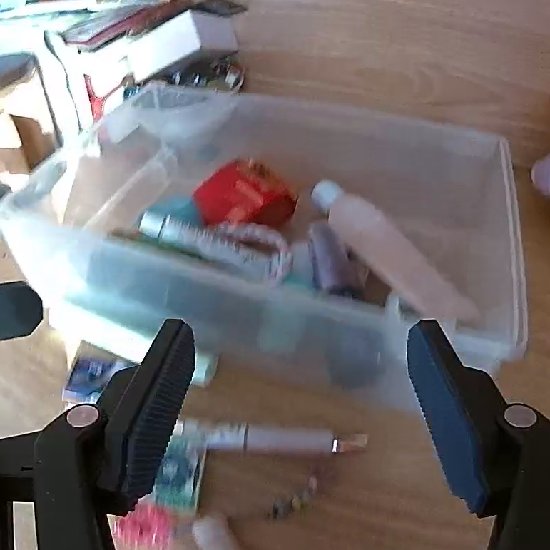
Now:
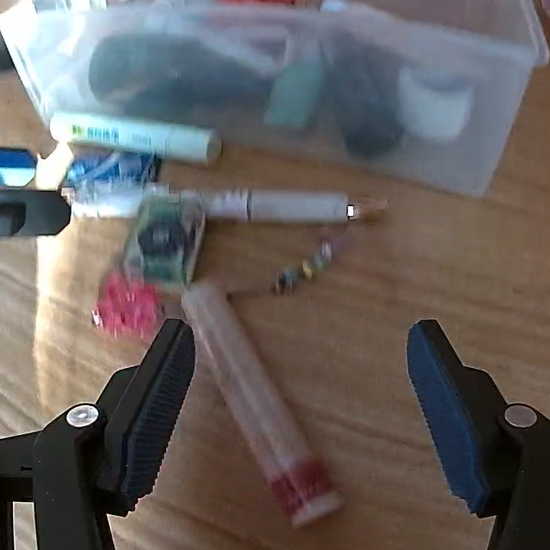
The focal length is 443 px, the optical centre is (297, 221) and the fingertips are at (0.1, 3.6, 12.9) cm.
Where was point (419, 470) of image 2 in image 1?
out of view
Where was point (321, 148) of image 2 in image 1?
[310, 378]
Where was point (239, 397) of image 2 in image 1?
out of view
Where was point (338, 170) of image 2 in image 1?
[324, 396]
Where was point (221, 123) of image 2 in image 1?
[217, 342]
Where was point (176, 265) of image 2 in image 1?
[184, 495]
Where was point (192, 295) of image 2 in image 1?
[200, 524]
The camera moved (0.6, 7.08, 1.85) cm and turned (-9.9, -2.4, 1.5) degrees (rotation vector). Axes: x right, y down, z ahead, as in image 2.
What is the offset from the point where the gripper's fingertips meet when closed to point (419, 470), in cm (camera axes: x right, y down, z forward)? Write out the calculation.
Same point in image 1: out of view, so can't triangulate
Depth ≈ 11.2 cm
Right of the camera ≈ 3.6 cm
Down from the camera ≈ 7.3 cm
From the fingertips = (right, down, depth) − fingertips = (3.6, 7.3, 11.2) − (0.1, 3.6, 12.9) = (3.5, 3.7, -1.7) cm
Is that point where the fingertips would close? no
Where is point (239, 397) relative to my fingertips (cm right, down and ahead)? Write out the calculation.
Same point in image 1: out of view, so can't triangulate
Depth ≈ 12.0 cm
Right of the camera ≈ -1.7 cm
Down from the camera ≈ 5.1 cm
From the fingertips = (right, down, depth) − fingertips = (-1.7, 5.1, 12.0) − (0.1, 3.6, 12.9) = (-1.8, 1.5, -0.9) cm
Is that point where the fingertips would close? maybe
